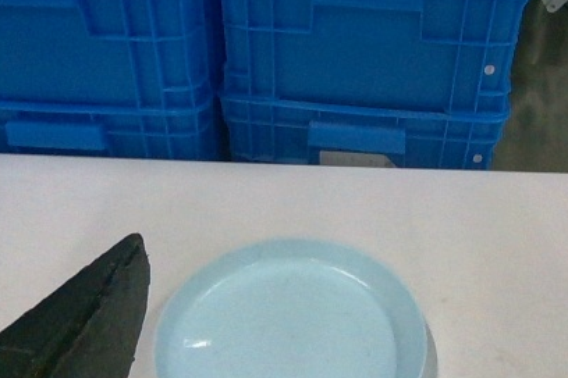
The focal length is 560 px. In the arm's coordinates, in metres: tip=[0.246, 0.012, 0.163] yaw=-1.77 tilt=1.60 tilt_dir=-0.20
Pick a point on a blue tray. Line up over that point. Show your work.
Blue tray: pixel (293, 346)
Going straight down, the gripper lands: below the picture
Offset right in the picture: about -0.033 m
Offset up in the picture: about 0.189 m
Picture right, in the arm's axes = (cos(yaw), sin(yaw)) = (cos(-1.77), sin(-1.77)) = (-0.198, -0.980)
Picture up, in the arm's axes = (-sin(yaw), cos(yaw)) = (0.980, -0.198)
Move = offset right * picture right + offset up * picture up = -0.033 * (-0.198, -0.980) + 0.189 * (0.980, -0.198) = (0.192, -0.005) m
Goal = tip + move = (0.246, 0.012) + (0.192, -0.005) = (0.438, 0.007) m
Distance to move = sqrt(0.192^2 + (-0.005)^2) = 0.192 m
Lined up before the move (within 0.02 m)? 0.192 >= 0.02, so no
